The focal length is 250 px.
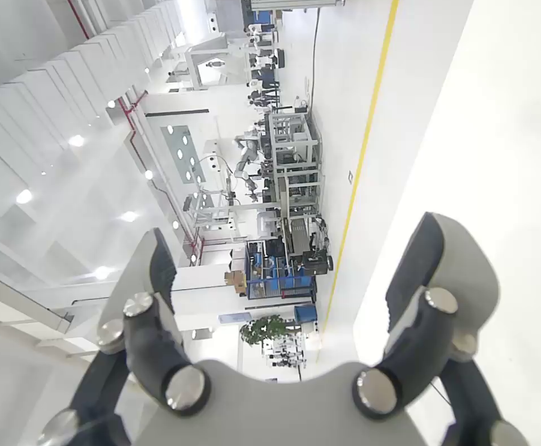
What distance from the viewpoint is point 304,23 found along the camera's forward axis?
383.9 centimetres

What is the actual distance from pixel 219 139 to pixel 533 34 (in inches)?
252.26

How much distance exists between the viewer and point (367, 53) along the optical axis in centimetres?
205.7

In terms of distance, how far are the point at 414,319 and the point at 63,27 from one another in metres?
5.758

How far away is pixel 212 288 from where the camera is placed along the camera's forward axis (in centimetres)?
586.2

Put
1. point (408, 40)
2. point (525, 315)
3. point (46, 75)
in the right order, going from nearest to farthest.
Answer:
1. point (525, 315)
2. point (408, 40)
3. point (46, 75)

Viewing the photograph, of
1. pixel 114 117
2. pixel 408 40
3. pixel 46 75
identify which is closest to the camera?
pixel 408 40

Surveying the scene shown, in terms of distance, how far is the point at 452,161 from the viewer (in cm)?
30.3

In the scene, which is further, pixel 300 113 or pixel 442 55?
pixel 300 113

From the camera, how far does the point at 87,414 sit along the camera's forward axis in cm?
6.9

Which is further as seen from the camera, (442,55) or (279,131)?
(279,131)

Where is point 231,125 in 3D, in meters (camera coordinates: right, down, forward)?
(-0.911, -2.360, 5.952)

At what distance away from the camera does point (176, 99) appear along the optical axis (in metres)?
5.785

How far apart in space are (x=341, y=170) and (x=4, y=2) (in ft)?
15.228

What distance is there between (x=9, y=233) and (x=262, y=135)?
3.928 meters

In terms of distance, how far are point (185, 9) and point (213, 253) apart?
5.640m

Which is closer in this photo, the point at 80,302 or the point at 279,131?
the point at 279,131

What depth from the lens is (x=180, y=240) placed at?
23.095 ft

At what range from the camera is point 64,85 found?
3555mm

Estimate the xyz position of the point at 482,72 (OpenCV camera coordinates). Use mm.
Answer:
(226, -161, 247)

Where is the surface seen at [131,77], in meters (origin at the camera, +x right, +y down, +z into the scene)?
(-2.436, -2.571, 4.420)

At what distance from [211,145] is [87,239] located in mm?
3249

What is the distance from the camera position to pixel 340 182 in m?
3.232
